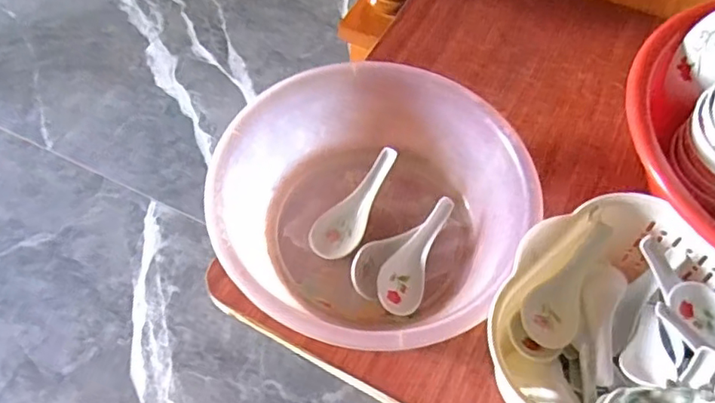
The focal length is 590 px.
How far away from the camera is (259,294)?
1.487 feet

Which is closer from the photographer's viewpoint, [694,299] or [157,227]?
[694,299]

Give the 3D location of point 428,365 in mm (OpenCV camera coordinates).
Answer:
(62, 143, 514)

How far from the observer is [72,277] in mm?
1093

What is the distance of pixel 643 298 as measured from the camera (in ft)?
1.620

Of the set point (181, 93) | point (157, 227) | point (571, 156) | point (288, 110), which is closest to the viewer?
point (288, 110)

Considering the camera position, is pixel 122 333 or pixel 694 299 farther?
pixel 122 333

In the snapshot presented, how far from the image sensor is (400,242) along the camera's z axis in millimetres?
558

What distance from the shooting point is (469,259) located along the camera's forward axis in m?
0.571

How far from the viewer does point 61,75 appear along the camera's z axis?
1.352m

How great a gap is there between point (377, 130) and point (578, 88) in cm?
25.4

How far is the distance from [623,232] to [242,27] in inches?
45.42

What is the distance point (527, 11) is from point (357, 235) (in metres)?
0.395

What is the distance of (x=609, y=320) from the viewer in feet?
1.581

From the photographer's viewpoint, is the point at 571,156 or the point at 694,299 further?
the point at 571,156

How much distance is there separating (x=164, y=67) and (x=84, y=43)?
21.6 centimetres

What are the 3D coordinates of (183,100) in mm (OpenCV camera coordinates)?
(-389, -225, 1318)

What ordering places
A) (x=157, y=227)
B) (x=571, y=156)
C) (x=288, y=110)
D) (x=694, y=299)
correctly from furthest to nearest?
1. (x=157, y=227)
2. (x=571, y=156)
3. (x=288, y=110)
4. (x=694, y=299)

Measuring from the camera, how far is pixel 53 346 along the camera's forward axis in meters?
1.028

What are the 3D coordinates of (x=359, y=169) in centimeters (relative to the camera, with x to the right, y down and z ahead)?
(0.2, -3.3, 61.4)

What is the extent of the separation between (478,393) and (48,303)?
865mm

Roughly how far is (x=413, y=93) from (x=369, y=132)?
0.063 metres

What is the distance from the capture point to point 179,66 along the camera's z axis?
1.363 meters
